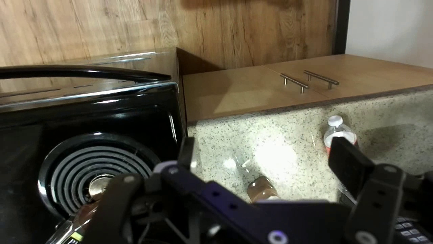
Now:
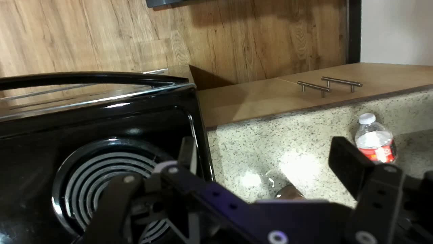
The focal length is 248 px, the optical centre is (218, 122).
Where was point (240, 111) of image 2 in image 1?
[222, 103]
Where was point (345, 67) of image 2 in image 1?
[329, 59]
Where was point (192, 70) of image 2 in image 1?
[179, 54]
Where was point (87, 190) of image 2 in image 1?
[71, 179]
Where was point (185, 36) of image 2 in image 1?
[173, 18]
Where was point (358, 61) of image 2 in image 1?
[342, 53]
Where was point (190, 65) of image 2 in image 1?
[177, 49]
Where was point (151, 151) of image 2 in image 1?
[133, 146]
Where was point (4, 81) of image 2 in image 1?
out of view
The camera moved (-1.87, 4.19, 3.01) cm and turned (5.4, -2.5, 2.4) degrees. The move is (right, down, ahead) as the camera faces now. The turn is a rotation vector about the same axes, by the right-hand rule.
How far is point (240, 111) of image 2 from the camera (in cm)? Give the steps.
Match in image 1: (222, 103)
Lens distortion: small
Without the rotation = (222, 103) rotated by (-5.4, 2.5, -2.4) degrees = (233, 126)
Disparity in y = 126 - 111 = 15 px
Pixels from centre = 126 - 122 = 4 px
Depth = (focal length * move down - pixels from centre * move ahead) / disparity = (248 * 4.19 - 4 * 3.01) / 15 = (1039.12 - 12.04) / 15 = 1027.08 / 15 = 68.5 cm
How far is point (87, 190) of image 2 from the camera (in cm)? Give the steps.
Match in image 1: (71, 179)
Lens distortion: small
Without the rotation = (71, 179) rotated by (-5.4, 2.5, -2.4) degrees = (84, 208)
Disparity in y = 208 - 190 = 18 px
Pixels from centre = 208 - 122 = 86 px
Depth = (focal length * move down - pixels from centre * move ahead) / disparity = (248 * 4.19 - 86 * 3.01) / 18 = (1039.12 - 258.86) / 18 = 780.26 / 18 = 43.3 cm
